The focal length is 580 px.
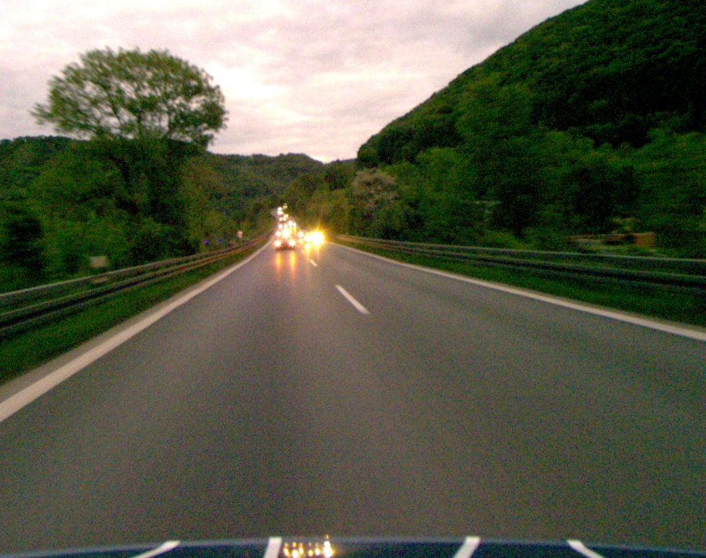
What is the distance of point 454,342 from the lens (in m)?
9.10

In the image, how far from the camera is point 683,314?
10.1 meters

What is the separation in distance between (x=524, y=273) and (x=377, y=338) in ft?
26.4

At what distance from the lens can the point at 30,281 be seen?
18.8 m

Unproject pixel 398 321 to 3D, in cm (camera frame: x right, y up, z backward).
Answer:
(75, -78, -1123)

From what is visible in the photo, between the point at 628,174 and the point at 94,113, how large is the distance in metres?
48.1

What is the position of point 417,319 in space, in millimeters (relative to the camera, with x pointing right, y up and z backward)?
(1129, -747, -11500)

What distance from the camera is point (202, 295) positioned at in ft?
54.5

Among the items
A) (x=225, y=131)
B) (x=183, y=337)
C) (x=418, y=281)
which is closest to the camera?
(x=183, y=337)

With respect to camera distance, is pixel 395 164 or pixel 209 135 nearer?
pixel 209 135

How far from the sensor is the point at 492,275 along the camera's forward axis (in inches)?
734

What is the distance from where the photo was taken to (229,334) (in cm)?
998

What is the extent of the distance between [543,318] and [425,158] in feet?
209

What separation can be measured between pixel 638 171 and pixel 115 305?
57.3 metres

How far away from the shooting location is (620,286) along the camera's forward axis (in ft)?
39.2

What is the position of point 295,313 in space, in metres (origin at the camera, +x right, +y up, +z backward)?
(-1.31, -0.73, -12.39)

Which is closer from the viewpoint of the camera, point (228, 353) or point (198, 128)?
point (228, 353)

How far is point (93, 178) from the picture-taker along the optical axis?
46603mm

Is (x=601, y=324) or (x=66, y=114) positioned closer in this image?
(x=601, y=324)

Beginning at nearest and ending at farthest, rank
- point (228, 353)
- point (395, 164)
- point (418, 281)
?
point (228, 353) → point (418, 281) → point (395, 164)

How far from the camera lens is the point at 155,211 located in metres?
45.5

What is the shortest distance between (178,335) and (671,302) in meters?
8.78

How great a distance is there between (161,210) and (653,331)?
39446 mm
